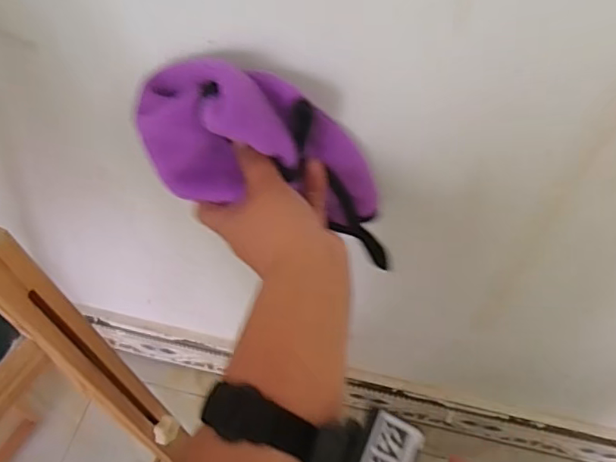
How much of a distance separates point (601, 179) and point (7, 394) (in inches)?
16.49

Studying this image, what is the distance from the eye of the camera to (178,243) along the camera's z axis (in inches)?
24.71

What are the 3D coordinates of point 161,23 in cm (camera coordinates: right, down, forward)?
(-10.5, -14.8, 39.6)

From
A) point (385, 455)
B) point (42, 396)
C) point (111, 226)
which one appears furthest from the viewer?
point (42, 396)

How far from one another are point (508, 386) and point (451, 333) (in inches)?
5.19

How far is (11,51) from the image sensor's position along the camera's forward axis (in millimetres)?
427

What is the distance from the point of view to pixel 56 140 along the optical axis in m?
0.51

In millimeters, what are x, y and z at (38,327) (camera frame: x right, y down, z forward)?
(-168, 60, 346)

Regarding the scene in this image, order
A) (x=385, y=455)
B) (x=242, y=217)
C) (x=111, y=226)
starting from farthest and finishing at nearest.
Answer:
1. (x=111, y=226)
2. (x=242, y=217)
3. (x=385, y=455)

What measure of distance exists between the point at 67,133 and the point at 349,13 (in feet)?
0.94

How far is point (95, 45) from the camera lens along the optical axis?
0.41 metres

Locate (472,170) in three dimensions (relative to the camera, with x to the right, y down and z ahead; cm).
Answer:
(12.2, -4.5, 41.4)

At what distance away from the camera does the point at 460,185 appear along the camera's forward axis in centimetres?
42.9

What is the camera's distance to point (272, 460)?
0.27m

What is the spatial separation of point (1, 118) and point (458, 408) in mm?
631

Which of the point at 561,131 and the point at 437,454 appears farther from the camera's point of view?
the point at 437,454

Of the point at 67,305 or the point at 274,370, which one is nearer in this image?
the point at 274,370

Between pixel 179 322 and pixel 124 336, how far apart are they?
0.12 meters

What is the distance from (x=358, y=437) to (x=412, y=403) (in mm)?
511

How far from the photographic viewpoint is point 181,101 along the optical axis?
36.1 centimetres

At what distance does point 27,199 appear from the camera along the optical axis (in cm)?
59.9

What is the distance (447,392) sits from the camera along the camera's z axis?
28.56 inches

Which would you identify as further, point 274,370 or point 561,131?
point 561,131
